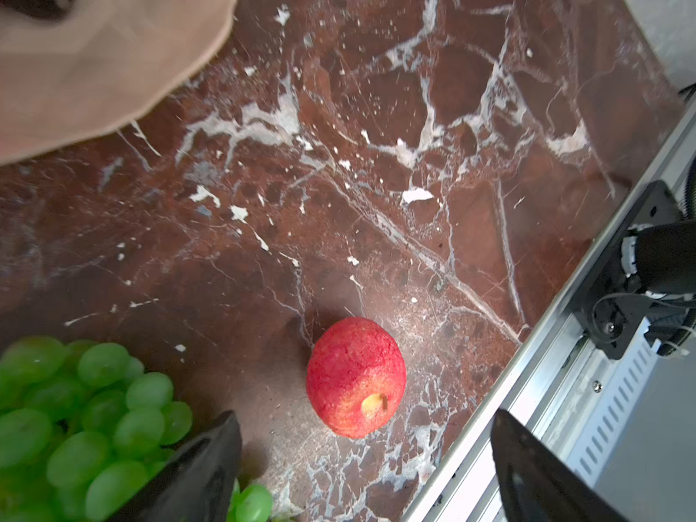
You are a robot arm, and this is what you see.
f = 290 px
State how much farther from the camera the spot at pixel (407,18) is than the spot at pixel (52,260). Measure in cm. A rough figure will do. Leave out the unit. 8
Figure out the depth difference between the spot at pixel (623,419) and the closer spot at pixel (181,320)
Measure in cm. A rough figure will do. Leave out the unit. 8
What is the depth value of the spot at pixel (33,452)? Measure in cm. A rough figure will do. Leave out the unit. 12
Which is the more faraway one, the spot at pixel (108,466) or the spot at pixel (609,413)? spot at pixel (609,413)
